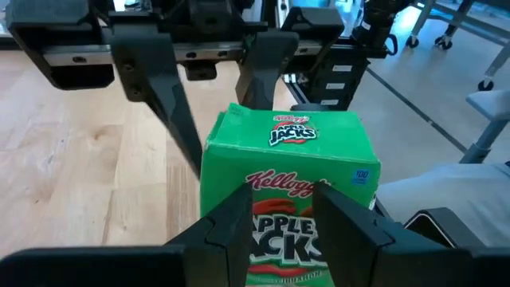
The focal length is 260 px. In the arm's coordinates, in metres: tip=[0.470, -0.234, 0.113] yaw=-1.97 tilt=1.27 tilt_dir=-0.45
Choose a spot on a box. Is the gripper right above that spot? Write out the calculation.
Box: pixel (279, 151)
Going straight down, the gripper lands at: (280, 191)
Gap right in the image ≈ -0.004 m
Gap up in the image ≈ 0.004 m
Image right, in the arm's axes = (cos(yaw), sin(yaw)) = (cos(-1.97), sin(-1.97)) = (-0.389, -0.921)
Image up, in the arm's axes = (-sin(yaw), cos(yaw)) = (0.921, -0.389)
Move = gap right * image right + gap up * image up = -0.004 * (-0.389, -0.921) + 0.004 * (0.921, -0.389) = (0.005, 0.002) m
Goal = tip + move = (0.470, -0.234) + (0.005, 0.002) = (0.475, -0.232) m
Distance to move = sqrt(0.005^2 + 0.002^2) = 0.005 m
Lined up (within 0.02 m)? 0.005 < 0.02, so yes
